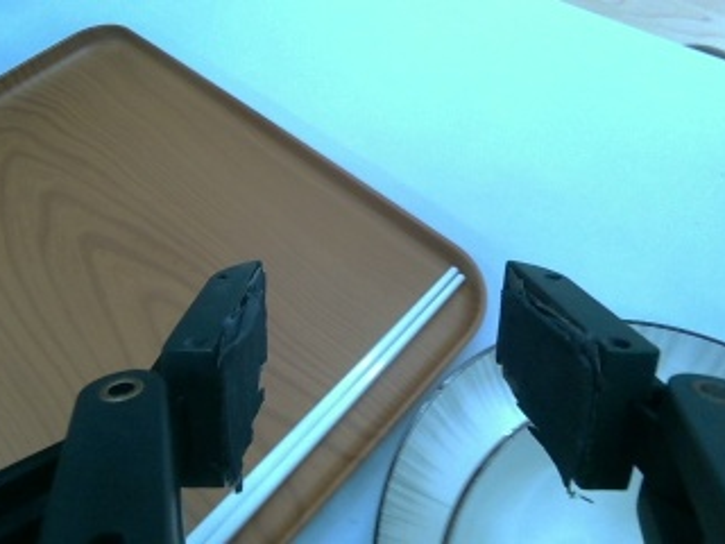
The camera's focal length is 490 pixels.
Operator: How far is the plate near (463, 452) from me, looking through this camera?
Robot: 19.6 centimeters.
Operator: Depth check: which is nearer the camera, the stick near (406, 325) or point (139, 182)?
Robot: The stick near (406, 325).
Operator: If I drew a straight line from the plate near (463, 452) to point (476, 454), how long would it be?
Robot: 0.7 centimeters.
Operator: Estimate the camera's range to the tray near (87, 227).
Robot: 28.0 centimeters.
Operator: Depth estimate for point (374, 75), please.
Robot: 33.4 centimeters.
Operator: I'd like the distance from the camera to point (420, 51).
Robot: 34.4 centimeters.
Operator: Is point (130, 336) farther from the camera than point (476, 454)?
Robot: Yes.
